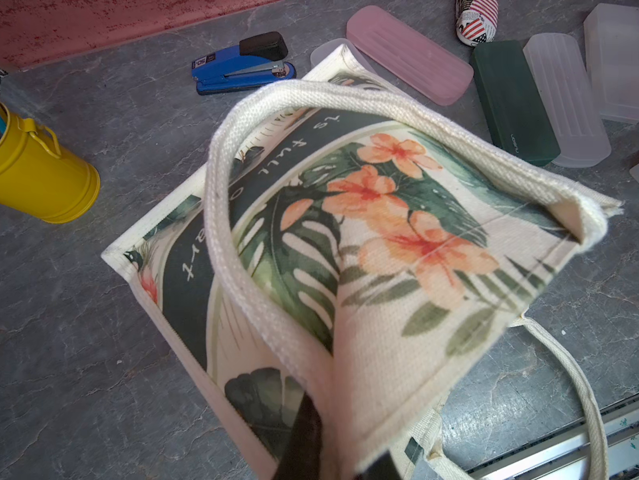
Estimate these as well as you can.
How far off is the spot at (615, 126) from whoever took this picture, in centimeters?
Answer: 37 centimeters from the camera.
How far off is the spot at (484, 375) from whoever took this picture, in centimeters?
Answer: 29 centimeters from the camera.
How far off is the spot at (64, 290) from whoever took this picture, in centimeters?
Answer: 36 centimeters from the camera.
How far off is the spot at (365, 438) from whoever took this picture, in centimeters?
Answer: 7 centimeters from the camera.
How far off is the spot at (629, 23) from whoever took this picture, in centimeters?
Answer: 39 centimeters from the camera.
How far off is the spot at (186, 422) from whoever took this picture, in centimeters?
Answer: 30 centimeters from the camera.
